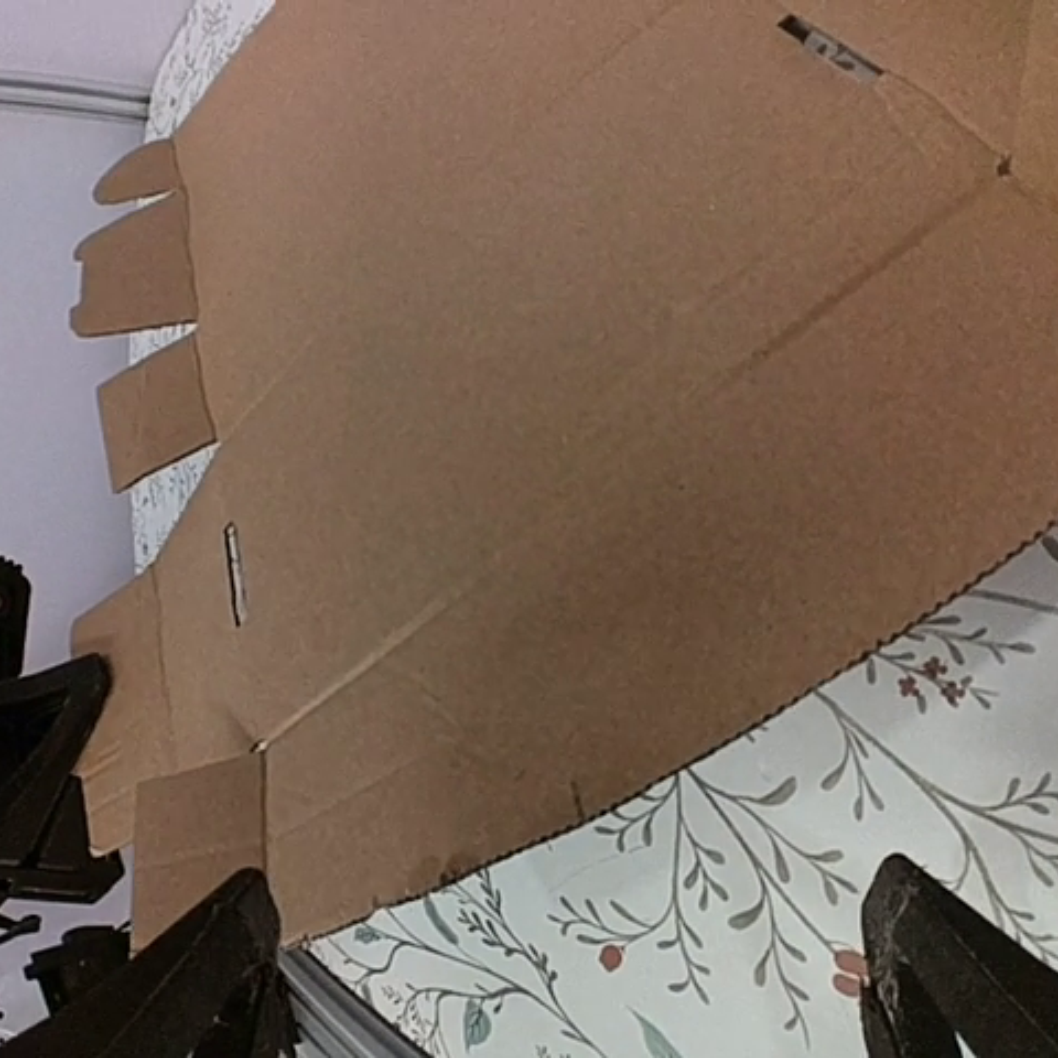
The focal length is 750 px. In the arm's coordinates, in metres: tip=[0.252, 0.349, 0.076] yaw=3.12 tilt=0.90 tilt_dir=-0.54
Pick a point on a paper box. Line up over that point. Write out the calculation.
Paper box: pixel (653, 342)
Spot straight below the gripper: (814, 777)
Error right in the picture ≈ -0.010 m
Error up in the picture ≈ 0.080 m
Picture right, in the arm's axes = (cos(yaw), sin(yaw)) = (cos(3.12), sin(3.12)) = (-1.000, 0.022)
Picture up, in the arm's axes = (-sin(yaw), cos(yaw)) = (-0.022, -1.000)
Move = error right × picture right + error up × picture up = -0.010 × (-1.000, 0.022) + 0.080 × (-0.022, -1.000) = (0.008, -0.080) m
Target = tip + move = (0.252, 0.349) + (0.008, -0.080) = (0.260, 0.269) m
Length of the move = √(0.008² + (-0.080)²) = 0.080 m
Lined up already (within 0.02 m)? 0.080 ≥ 0.02, so no
